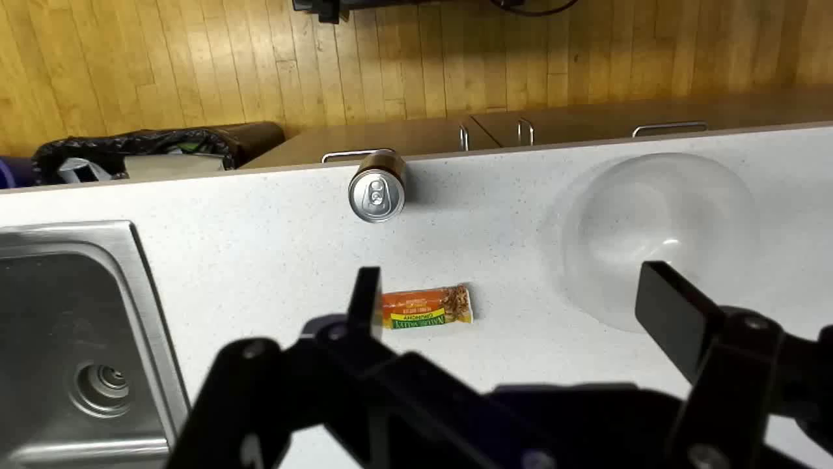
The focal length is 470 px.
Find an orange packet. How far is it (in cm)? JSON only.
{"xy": [435, 307], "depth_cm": 58.0}
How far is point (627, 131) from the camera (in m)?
0.884
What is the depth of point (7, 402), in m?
0.816
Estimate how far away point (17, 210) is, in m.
0.571
